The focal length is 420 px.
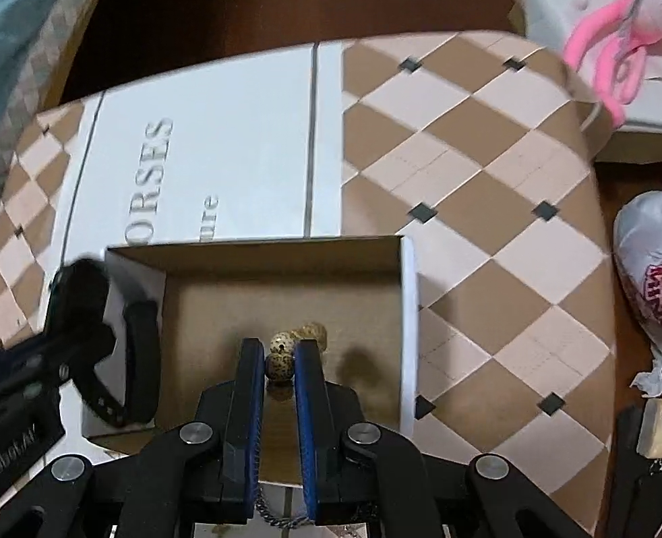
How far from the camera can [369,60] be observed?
0.30 meters

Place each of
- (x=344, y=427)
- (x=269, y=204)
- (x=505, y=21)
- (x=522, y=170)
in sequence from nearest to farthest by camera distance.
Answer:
(x=344, y=427) < (x=522, y=170) < (x=269, y=204) < (x=505, y=21)

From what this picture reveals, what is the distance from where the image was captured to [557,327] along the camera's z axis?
0.23 metres

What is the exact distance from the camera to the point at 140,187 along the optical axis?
1.030 feet

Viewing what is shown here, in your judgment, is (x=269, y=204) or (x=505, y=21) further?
(x=505, y=21)

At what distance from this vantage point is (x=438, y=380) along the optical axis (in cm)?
23.7

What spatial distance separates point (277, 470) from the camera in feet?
0.60

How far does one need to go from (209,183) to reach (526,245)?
228 mm

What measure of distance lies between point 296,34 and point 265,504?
95.0 centimetres

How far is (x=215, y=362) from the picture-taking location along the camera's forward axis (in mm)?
265

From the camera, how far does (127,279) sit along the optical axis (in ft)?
0.77

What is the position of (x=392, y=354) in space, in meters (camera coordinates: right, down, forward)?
(0.037, 0.051, 0.243)

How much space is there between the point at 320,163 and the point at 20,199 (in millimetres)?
328

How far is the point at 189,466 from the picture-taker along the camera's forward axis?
0.07 meters

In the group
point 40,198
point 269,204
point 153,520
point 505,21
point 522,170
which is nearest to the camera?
point 153,520

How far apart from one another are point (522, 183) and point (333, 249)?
5.54 inches

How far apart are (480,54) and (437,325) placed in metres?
0.21

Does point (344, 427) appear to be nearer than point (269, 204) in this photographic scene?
Yes

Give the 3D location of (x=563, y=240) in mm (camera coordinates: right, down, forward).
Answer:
(151, -16, 238)

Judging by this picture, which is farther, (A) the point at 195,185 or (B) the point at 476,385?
(A) the point at 195,185

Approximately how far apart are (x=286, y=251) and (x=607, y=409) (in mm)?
223

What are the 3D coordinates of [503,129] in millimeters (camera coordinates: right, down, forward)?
(123, -95, 262)

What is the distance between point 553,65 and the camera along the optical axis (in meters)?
0.26
